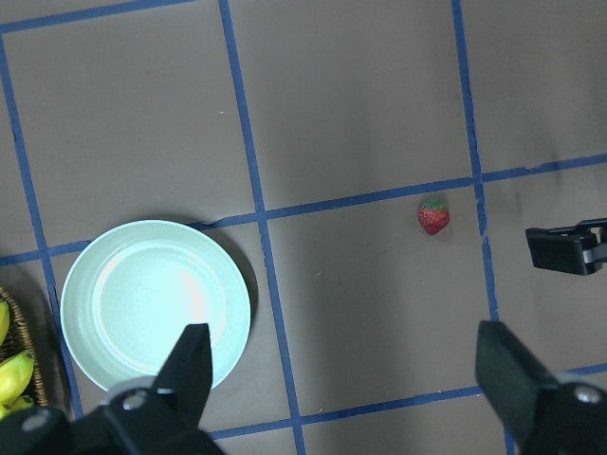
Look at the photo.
Prompt: Going by depth from the camera, is the spot at 372,45 the nearer one relative to the spot at 523,353? (Y/N)
Response: N

Prompt: At what distance from the camera does the spot at 428,289 appear?
Response: The spot at 428,289 sits 47.7 centimeters from the camera.

Prompt: what depth is the spot at 535,437 at
Response: The spot at 535,437 lies at roughly 8.3 centimeters from the camera.

Prompt: Tell me how far it is between the spot at 587,195 and the spot at 57,300.
Response: The distance separating the spot at 587,195 and the spot at 57,300 is roughly 57.5 centimeters.

Prompt: please estimate depth for the spot at 587,195
Response: The depth of the spot at 587,195 is 47.4 centimeters.

Prompt: What's the z-distance of the spot at 391,327 from the camera?
Response: In this image, the depth of the spot at 391,327 is roughly 48.0 centimeters.

